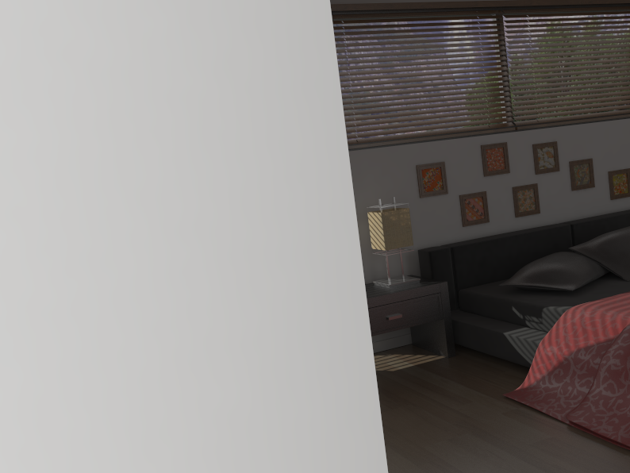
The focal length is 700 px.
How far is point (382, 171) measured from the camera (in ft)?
13.6

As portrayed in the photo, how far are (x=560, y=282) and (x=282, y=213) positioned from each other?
11.4 feet

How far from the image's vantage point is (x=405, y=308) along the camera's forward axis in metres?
3.76

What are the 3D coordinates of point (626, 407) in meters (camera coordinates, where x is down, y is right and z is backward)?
(0.65, 1.18, -2.61)

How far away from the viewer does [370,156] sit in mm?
4124

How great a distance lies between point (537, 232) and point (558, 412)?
175 cm

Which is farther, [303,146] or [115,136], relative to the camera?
[303,146]

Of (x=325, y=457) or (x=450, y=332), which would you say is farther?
(x=450, y=332)

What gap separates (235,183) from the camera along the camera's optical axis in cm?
43

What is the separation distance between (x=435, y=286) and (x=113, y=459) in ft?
11.4

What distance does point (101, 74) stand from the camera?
1.32ft

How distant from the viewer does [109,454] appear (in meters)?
0.41

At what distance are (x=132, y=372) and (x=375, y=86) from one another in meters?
4.23

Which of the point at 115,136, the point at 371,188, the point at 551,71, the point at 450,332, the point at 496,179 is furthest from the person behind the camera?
the point at 551,71

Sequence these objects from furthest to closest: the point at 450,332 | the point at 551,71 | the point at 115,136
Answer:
the point at 551,71 → the point at 450,332 → the point at 115,136

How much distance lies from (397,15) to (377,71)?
0.38m

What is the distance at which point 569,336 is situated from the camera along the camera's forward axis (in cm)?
310

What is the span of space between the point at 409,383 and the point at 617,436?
1.19 m

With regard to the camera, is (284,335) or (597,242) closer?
(284,335)

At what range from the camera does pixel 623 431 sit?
2521 millimetres

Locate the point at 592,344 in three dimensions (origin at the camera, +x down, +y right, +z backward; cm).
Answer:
(46, 119, -297)

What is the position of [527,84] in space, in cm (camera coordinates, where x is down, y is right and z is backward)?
(-108, 151, -493)

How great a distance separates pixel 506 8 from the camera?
15.8 feet
